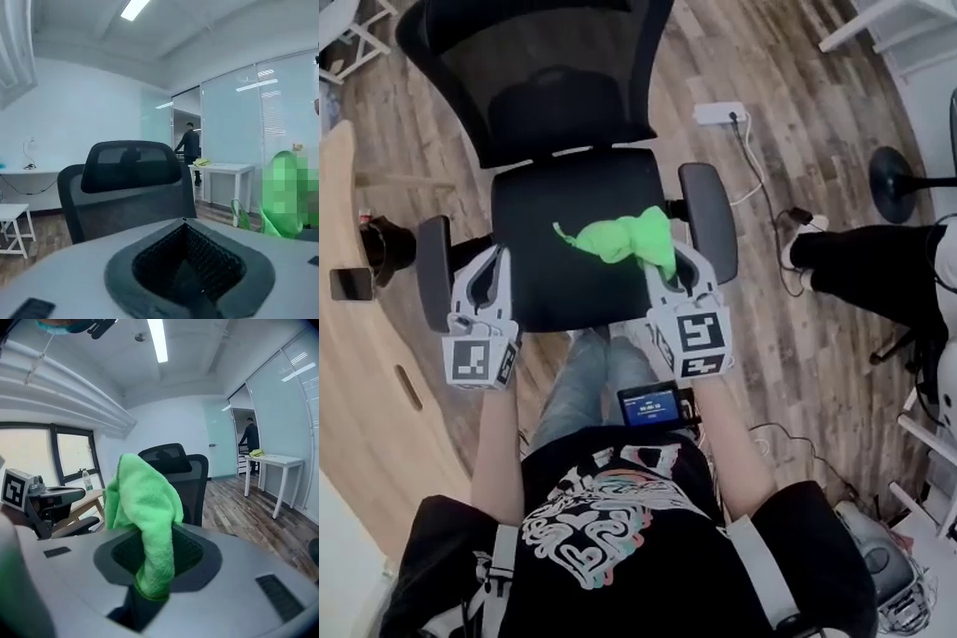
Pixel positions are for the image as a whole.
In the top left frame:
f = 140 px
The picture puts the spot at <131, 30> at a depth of 2.58 metres.
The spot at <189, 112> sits 3.49 metres from the camera.
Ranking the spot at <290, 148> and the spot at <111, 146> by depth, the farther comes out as the spot at <290, 148>.
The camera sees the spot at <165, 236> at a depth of 0.08 metres.
